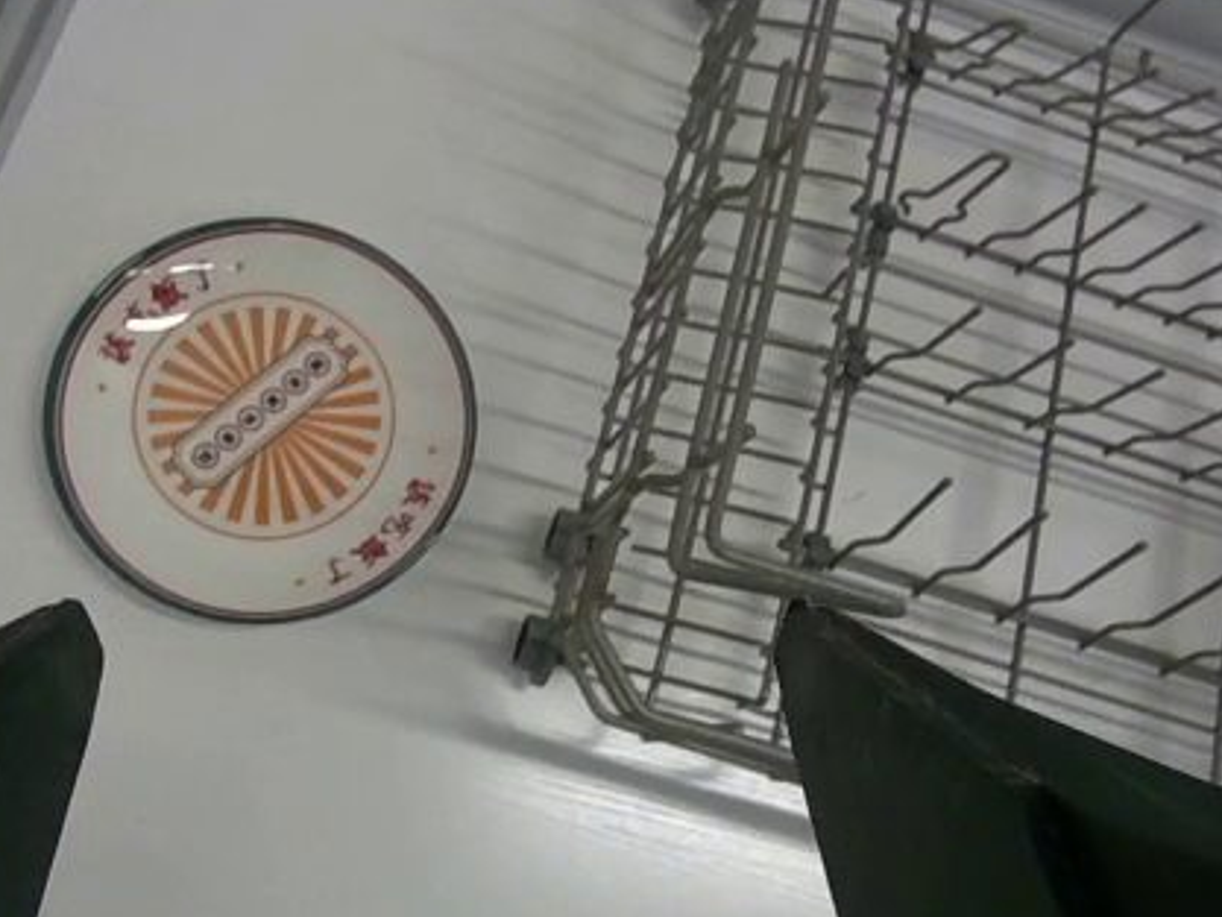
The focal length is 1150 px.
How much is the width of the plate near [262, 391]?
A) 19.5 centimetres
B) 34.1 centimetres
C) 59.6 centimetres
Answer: A
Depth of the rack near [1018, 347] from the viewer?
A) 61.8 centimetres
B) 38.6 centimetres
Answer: A
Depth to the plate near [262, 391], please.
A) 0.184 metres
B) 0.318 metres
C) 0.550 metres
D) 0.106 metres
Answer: C
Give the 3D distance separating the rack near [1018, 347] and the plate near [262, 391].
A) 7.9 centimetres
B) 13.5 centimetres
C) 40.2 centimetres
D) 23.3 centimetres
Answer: C
